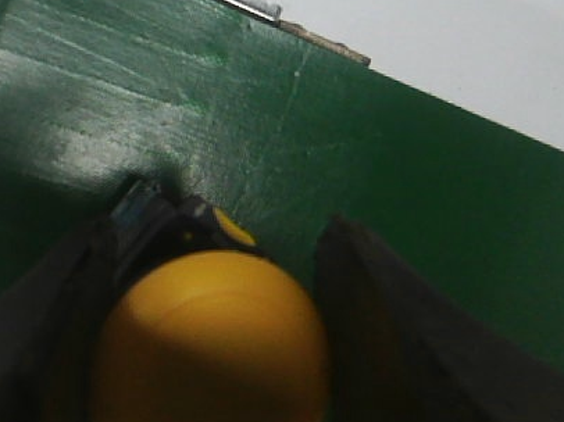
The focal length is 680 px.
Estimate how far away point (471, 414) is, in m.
0.070
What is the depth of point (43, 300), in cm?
9.2
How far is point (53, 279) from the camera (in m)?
0.098
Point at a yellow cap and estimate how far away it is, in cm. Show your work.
Position in the image: (211, 361)
Edges: (95, 363), (327, 363)
Size in pixels = 327 - 95 = 232 px
Physical size ≈ 3.8 cm
Distance from the camera = focal length · physical size / size in pixels = 680 · 3.8 / 232 = 11.1 cm
